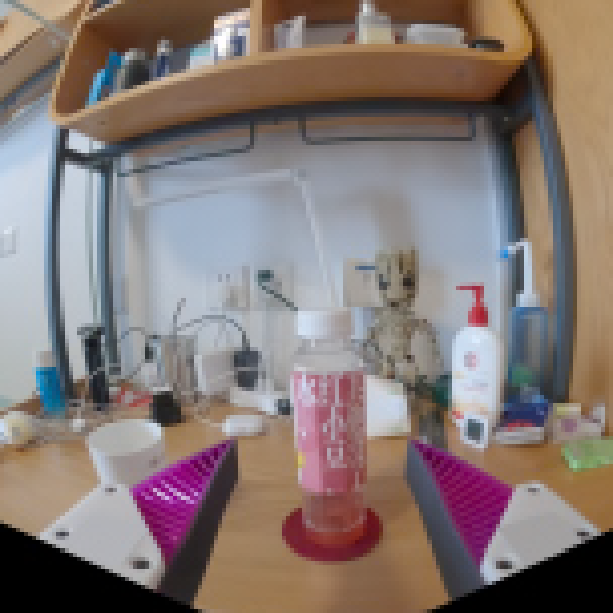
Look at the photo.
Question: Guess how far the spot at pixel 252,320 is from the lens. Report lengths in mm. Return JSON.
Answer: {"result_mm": 676}

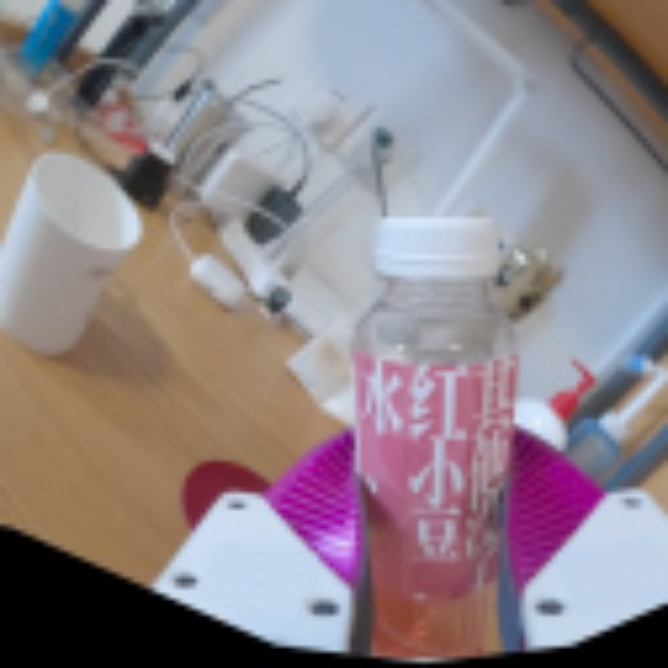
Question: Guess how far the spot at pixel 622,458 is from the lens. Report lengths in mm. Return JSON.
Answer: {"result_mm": 471}

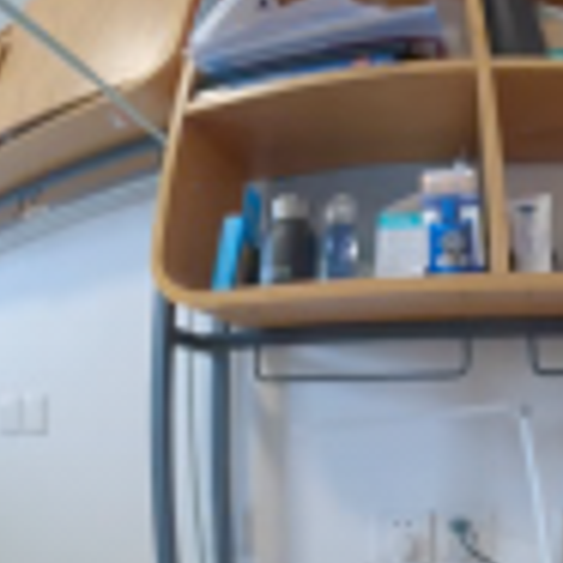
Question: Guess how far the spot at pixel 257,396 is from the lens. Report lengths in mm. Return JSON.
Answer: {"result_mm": 843}

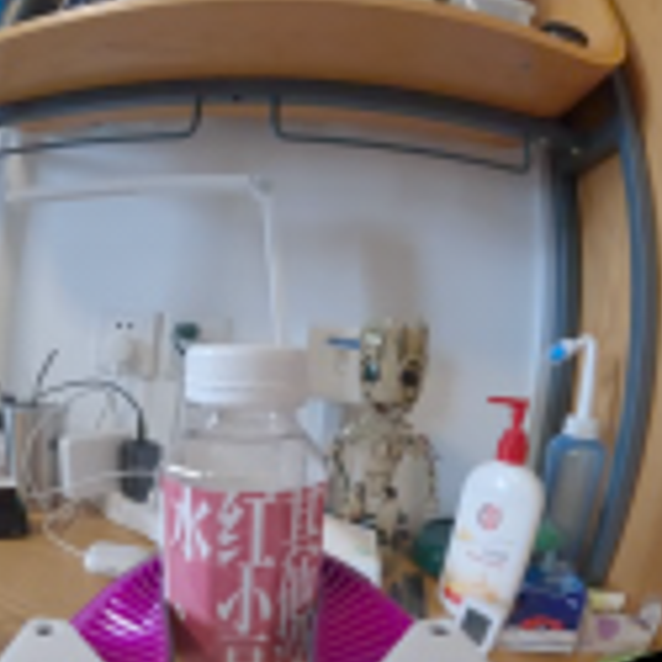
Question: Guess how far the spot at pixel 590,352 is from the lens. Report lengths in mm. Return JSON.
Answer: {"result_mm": 415}

